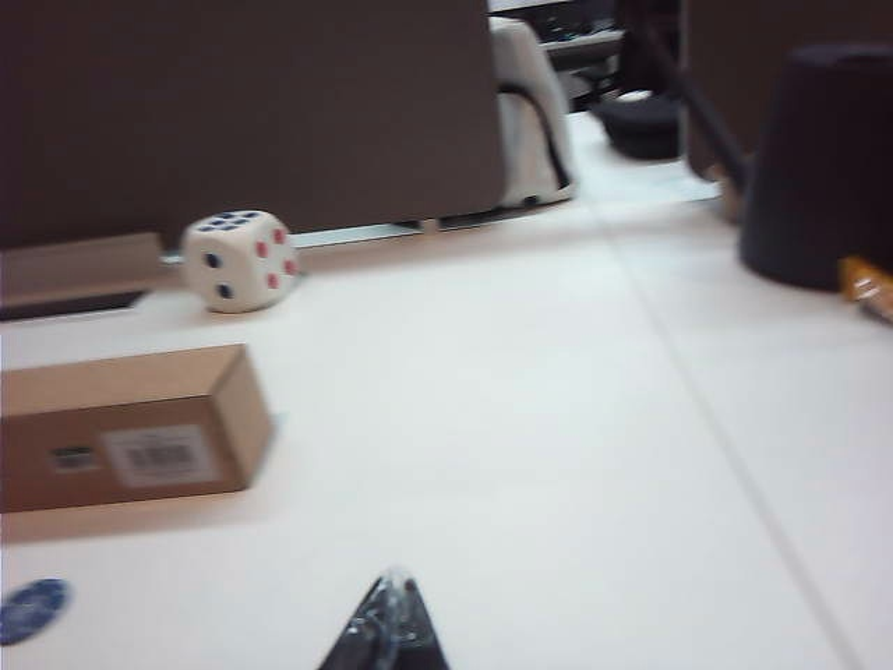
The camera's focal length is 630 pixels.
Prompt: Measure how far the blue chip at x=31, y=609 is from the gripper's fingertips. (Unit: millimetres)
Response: 318 mm

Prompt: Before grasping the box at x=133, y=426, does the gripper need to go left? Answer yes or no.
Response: Yes

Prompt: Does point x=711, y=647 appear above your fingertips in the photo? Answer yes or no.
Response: No

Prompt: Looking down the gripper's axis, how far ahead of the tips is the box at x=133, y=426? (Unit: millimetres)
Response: 215 mm

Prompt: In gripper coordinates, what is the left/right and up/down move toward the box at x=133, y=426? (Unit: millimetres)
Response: Left: 178 mm / down: 153 mm

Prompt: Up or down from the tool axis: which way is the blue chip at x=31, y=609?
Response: Down

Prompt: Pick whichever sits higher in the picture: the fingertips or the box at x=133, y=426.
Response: The box at x=133, y=426

